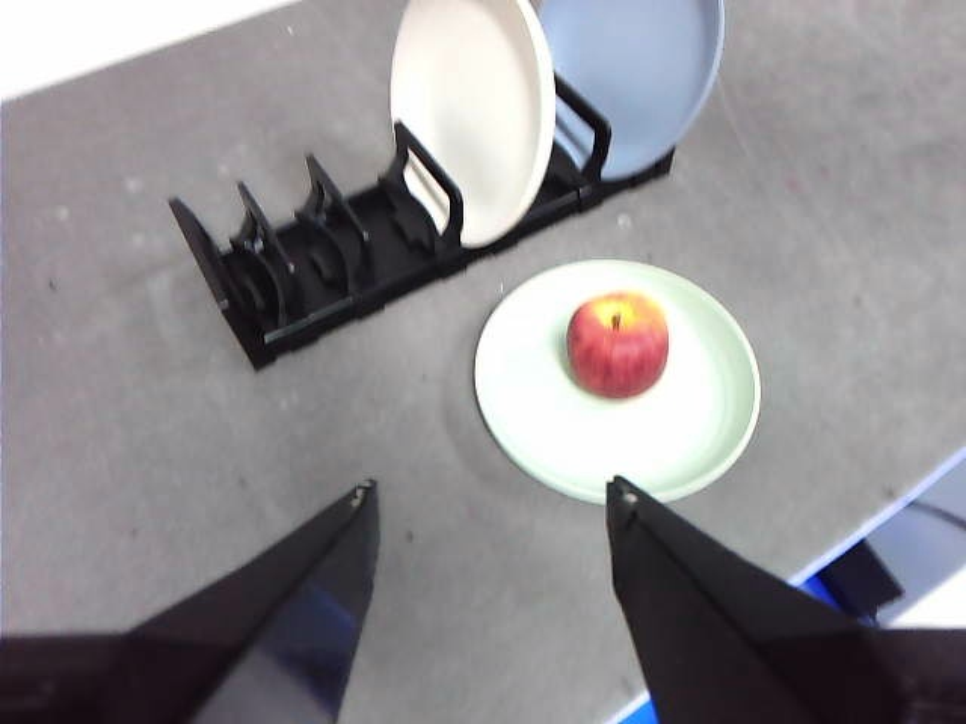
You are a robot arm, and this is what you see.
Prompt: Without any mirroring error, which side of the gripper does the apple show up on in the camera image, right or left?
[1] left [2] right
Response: [2]

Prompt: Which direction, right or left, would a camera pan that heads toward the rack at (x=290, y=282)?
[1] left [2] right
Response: [1]

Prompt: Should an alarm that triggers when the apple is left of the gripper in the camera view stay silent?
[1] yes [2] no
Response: [1]

